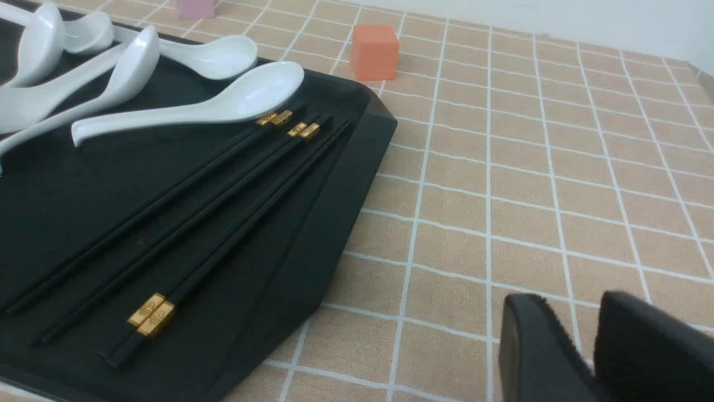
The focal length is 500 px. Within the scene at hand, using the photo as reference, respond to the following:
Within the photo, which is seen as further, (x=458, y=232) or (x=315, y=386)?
(x=458, y=232)

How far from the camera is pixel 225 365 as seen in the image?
0.24 meters

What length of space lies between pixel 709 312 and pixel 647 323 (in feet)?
0.84

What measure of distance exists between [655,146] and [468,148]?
0.17 meters

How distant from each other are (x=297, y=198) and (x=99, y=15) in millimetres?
244

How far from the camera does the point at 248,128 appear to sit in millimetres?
371

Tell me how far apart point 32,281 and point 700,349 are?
28.5 centimetres

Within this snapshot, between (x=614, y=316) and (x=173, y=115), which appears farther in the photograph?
(x=173, y=115)

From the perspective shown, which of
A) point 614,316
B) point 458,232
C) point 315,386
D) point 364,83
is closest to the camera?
point 614,316

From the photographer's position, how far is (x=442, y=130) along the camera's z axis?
1.338 feet

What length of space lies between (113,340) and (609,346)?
0.719 feet

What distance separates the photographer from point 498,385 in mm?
252

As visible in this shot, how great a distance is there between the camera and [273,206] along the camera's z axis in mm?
318

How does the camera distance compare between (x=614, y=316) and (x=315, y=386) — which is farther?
(x=315, y=386)

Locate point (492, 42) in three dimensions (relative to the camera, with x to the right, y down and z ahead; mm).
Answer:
(145, -175, 542)

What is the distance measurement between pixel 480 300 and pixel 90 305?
0.678ft

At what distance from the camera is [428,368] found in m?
0.25

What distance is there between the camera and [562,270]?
1.026 ft

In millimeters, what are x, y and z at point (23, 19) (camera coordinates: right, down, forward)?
(-271, -151, 410)

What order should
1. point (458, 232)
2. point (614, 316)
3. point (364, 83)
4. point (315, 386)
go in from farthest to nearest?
1. point (364, 83)
2. point (458, 232)
3. point (315, 386)
4. point (614, 316)

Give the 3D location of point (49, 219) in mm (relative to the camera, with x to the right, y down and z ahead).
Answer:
(-176, 8, 291)

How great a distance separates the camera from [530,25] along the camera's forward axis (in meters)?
0.57

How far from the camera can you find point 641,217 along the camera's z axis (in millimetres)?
358
